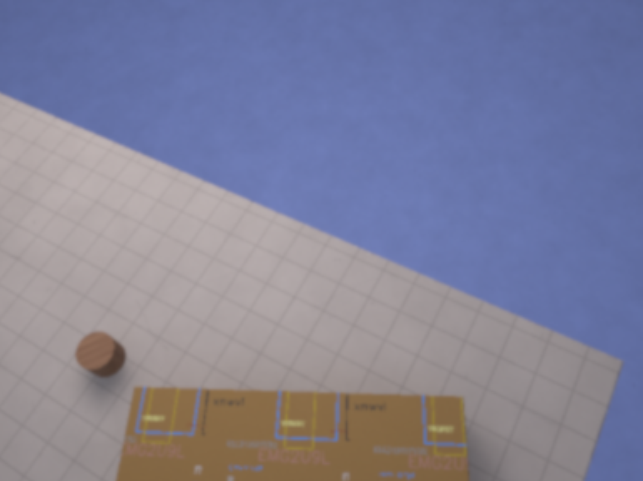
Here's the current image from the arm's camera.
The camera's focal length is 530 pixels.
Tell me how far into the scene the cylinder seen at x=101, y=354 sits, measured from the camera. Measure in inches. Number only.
15.7
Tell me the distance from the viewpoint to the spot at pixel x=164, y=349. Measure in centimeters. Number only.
42.1
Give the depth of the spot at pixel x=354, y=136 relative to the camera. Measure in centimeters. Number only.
137.6
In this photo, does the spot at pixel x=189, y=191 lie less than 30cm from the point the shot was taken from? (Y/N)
N
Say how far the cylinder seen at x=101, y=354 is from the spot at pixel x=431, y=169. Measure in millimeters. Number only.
1037
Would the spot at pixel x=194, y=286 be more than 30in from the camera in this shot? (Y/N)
N
